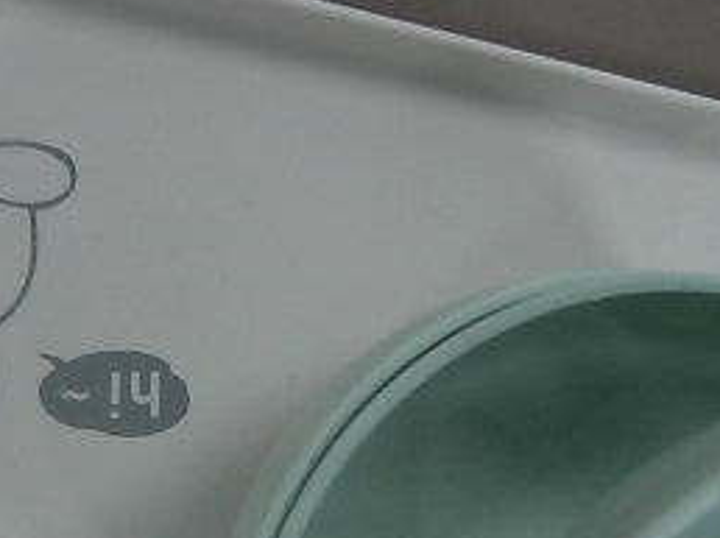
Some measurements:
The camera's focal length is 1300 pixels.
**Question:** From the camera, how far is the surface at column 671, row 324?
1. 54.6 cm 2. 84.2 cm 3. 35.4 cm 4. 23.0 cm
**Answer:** 4

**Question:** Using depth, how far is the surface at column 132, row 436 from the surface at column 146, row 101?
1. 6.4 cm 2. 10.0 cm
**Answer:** 1

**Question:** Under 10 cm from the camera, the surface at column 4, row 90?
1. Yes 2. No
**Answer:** 2

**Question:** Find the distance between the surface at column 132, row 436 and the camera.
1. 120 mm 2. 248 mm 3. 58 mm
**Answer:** 2

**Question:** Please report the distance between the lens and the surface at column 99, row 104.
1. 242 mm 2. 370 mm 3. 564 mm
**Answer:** 1

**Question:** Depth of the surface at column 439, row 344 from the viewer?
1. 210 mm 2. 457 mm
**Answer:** 1

